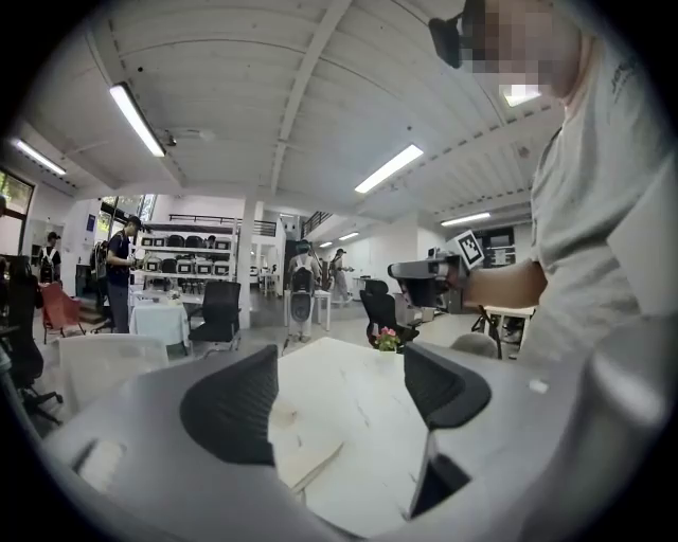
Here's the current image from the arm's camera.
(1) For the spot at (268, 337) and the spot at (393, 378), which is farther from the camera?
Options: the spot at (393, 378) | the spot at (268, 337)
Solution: the spot at (268, 337)
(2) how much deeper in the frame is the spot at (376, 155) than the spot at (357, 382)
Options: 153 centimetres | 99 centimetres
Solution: 153 centimetres
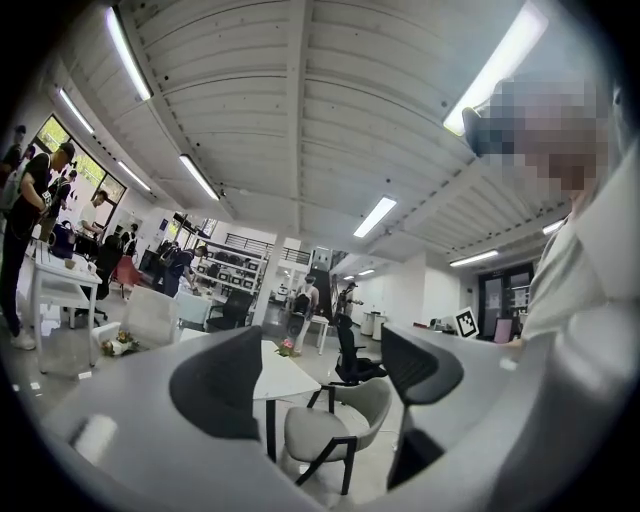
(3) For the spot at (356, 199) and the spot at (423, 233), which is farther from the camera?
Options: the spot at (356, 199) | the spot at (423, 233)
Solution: the spot at (423, 233)
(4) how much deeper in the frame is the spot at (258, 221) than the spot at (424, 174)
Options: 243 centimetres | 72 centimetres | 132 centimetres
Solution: 243 centimetres
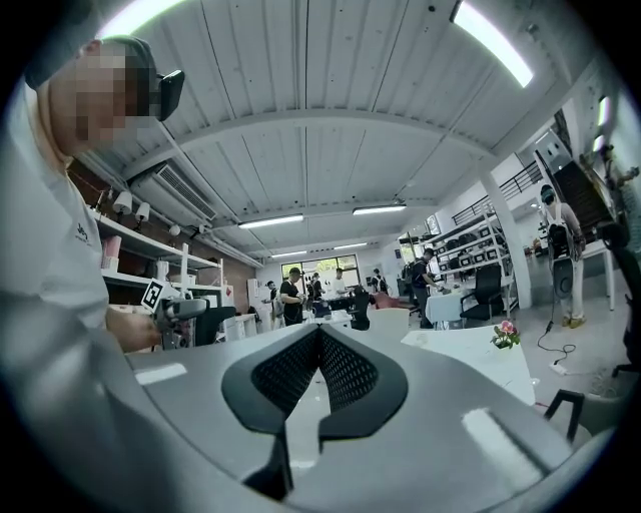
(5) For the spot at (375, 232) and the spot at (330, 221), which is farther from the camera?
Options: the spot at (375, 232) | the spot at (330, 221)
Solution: the spot at (375, 232)
